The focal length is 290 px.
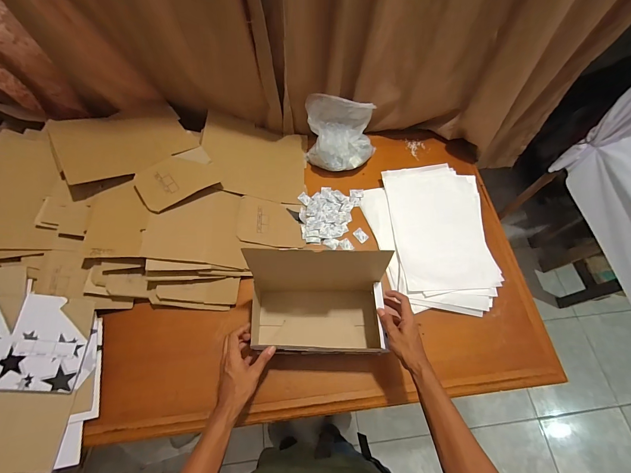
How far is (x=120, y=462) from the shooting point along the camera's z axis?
1220mm

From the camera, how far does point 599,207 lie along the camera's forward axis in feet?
2.940

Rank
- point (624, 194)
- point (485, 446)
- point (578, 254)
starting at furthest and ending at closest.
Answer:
point (578, 254) → point (485, 446) → point (624, 194)

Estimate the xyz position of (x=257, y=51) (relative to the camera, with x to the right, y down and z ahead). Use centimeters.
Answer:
(-13.4, -43.0, 68.4)

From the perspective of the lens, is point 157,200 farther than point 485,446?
No

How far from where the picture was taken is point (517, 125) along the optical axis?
949 mm

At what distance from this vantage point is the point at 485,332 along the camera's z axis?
718 millimetres

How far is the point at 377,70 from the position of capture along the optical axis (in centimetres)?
77.0

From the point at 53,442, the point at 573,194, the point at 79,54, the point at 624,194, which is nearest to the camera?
the point at 53,442

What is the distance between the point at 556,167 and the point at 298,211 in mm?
894

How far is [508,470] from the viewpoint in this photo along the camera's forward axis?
48.20 inches

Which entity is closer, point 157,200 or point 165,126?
point 157,200

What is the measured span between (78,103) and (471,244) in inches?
50.53

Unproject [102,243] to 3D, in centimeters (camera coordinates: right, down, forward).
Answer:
(-49.1, 1.5, 68.0)

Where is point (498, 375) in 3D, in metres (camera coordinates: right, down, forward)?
(0.421, 0.320, 0.679)

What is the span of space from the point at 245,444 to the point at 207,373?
69.9 cm

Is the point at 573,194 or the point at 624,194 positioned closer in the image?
the point at 624,194

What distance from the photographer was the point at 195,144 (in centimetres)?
80.5

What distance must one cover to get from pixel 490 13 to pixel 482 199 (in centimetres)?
46.2

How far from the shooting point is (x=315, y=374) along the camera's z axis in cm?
67.6

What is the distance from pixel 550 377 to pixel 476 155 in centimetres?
65.4

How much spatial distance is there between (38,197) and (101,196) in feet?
0.463

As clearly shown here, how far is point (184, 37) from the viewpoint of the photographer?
0.671 m
